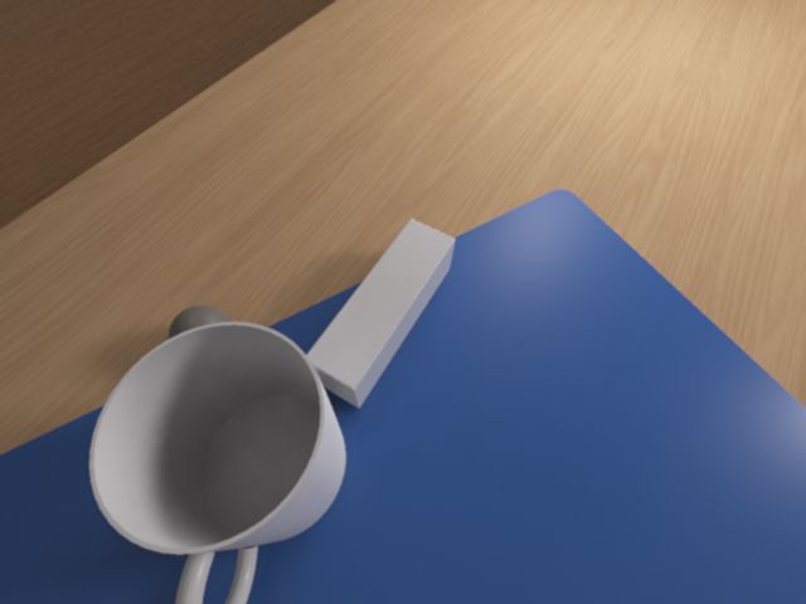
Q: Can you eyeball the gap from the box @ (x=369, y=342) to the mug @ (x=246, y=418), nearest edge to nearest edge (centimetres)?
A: 1.1cm
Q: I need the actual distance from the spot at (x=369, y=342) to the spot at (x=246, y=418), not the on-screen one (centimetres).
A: 10.4cm
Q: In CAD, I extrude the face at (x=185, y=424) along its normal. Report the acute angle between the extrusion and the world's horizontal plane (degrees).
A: 1°
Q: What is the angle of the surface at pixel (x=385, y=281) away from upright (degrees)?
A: 90°
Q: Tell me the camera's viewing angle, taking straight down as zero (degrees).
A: 30°
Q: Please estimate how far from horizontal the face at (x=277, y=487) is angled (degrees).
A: 0°
